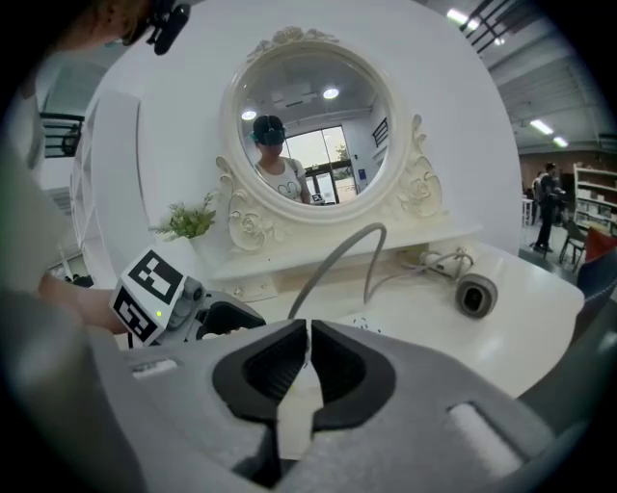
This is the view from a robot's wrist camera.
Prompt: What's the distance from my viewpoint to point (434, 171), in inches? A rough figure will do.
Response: 13 inches

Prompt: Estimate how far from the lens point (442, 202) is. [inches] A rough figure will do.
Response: 14 inches

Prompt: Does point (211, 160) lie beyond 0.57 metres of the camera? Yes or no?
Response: no

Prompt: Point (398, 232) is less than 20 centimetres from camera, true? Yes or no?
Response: no

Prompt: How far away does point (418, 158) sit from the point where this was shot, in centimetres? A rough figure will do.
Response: 32 centimetres

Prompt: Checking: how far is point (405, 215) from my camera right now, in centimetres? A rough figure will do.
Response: 38 centimetres

